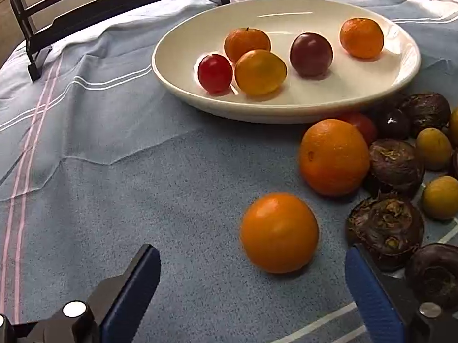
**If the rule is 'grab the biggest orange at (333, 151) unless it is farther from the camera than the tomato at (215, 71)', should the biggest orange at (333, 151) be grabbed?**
yes

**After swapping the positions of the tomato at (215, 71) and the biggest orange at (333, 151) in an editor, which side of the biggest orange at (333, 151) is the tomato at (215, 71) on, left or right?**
right

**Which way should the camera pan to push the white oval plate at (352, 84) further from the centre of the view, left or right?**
left

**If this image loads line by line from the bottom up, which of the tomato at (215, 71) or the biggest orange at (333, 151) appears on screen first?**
the biggest orange

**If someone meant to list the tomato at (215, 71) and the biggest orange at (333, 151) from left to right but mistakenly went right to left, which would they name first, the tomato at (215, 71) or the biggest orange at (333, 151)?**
the biggest orange

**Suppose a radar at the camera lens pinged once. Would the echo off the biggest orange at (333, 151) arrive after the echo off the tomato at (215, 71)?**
no

